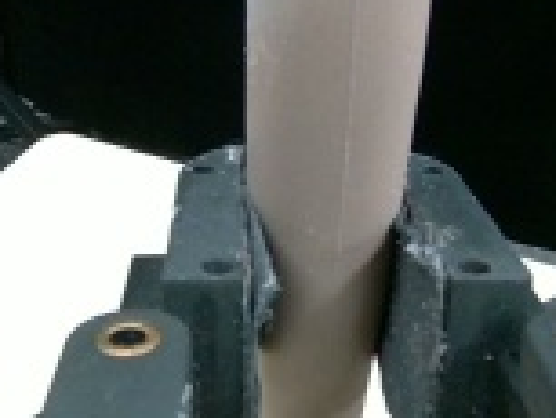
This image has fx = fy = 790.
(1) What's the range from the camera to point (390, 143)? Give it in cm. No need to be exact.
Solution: Looks like 9cm.
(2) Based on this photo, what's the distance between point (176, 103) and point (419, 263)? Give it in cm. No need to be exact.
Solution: approx 141cm
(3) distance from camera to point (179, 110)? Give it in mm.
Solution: 1475mm, roughly.
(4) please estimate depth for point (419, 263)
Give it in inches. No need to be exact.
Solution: Estimated at 3in.
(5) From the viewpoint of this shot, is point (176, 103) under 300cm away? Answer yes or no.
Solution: Yes.
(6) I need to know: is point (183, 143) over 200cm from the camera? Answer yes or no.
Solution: No.
